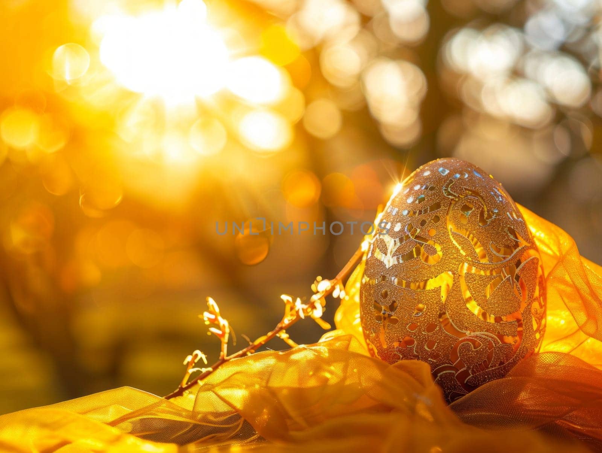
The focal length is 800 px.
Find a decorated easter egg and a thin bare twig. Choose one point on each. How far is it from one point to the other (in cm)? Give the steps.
Decorated easter egg: pixel (452, 278), depth ≈ 22.7 cm
Thin bare twig: pixel (277, 331), depth ≈ 24.8 cm
Difference in the image plane ≈ 5.4 cm
Depth difference = 24.8 - 22.7 = 2.1 cm
Distance = sqrt(difference in the image plane^2 + depth difference^2) = sqrt(5.4^2 + 2.1^2) = 5.8 cm
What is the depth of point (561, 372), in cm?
21.4
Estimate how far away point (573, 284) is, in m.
0.235
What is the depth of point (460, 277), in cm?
22.6
